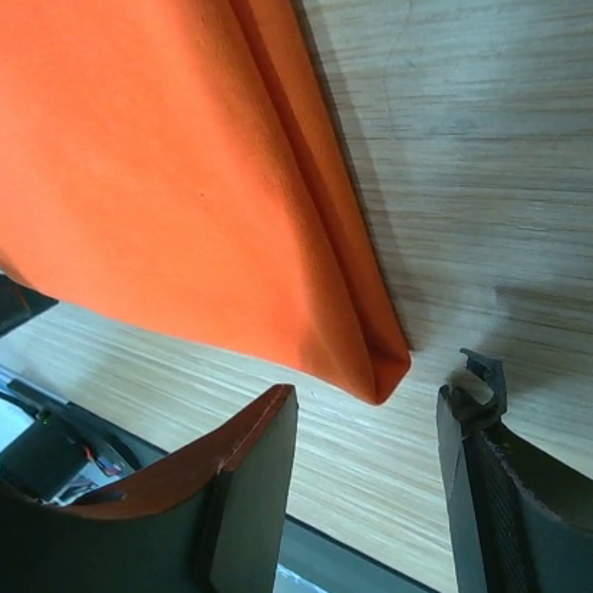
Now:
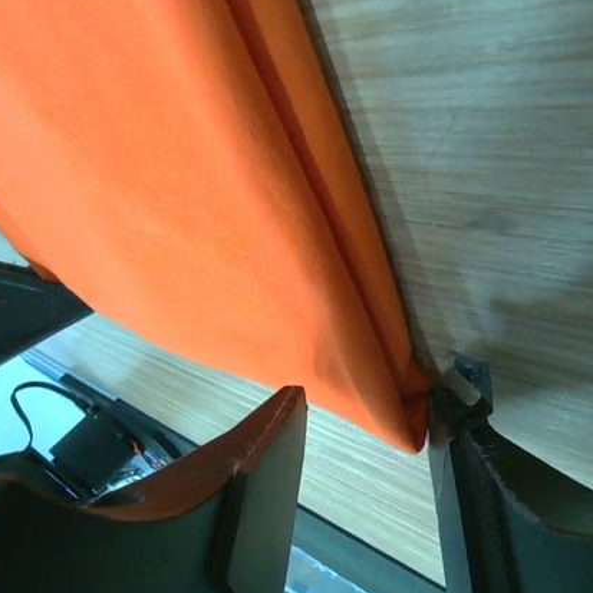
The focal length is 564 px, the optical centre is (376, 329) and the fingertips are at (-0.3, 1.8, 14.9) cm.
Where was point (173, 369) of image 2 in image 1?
[131, 359]
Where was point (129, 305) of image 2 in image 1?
[76, 266]
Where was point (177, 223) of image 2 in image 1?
[126, 158]
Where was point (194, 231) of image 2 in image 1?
[145, 168]
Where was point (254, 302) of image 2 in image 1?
[213, 245]
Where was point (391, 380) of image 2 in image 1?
[360, 332]
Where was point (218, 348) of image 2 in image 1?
[178, 310]
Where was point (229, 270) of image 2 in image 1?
[185, 210]
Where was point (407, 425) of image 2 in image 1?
[373, 378]
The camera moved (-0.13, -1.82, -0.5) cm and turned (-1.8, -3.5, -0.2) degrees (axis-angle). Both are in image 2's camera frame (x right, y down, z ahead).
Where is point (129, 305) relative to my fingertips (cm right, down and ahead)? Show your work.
In image 1: (76, 266)
Lens distortion: small
Without the rotation = (76, 266) rotated by (1.8, 3.5, 0.2) degrees = (118, 249)
Parallax in y = 249 - 305 = -56 px
Pixels from centre = 249 - 329 = -80 px
Depth = (focal length * move down - pixels from centre * move ahead) / parallax = (564 * (-1.82) - (-80) * (-0.5)) / (-56) = (-1026.48 - 40) / (-56) = -1066.48 / (-56) = 19.0 cm
Right of the camera = (x - centre x) * depth / focal length = (129 - 376) * 19.0 / 564 = -8.3 cm
Down from the camera = (y - centre y) * depth / focal length = (305 - 329) * 19.0 / 564 = -0.8 cm
Offset = (right, down, depth) - fingertips = (-8.3, -0.8, 19.0) - (-0.3, 1.8, 14.9) = (-8.0, -2.6, 4.1) cm
Would closing now pinch that exact spot? no
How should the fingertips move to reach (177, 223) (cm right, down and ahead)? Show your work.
In image 1: (126, 158)
Lens distortion: small
Without the rotation = (126, 158) rotated by (1.8, 3.5, 0.2) degrees = (165, 142)
Parallax in y = 142 - 223 = -81 px
Pixels from centre = 142 - 329 = -187 px
Depth = (focal length * move down - pixels from centre * move ahead) / parallax = (564 * (-1.82) - (-187) * (-0.5)) / (-81) = (-1026.48 - 93.5) / (-81) = -1119.98 / (-81) = 13.8 cm
Right of the camera = (x - centre x) * depth / focal length = (177 - 376) * 13.8 / 564 = -4.9 cm
Down from the camera = (y - centre y) * depth / focal length = (223 - 329) * 13.8 / 564 = -2.6 cm
Offset = (right, down, depth) - fingertips = (-4.9, -2.6, 13.8) - (-0.3, 1.8, 14.9) = (-4.6, -4.4, -1.1) cm
Would closing now pinch that exact spot? no
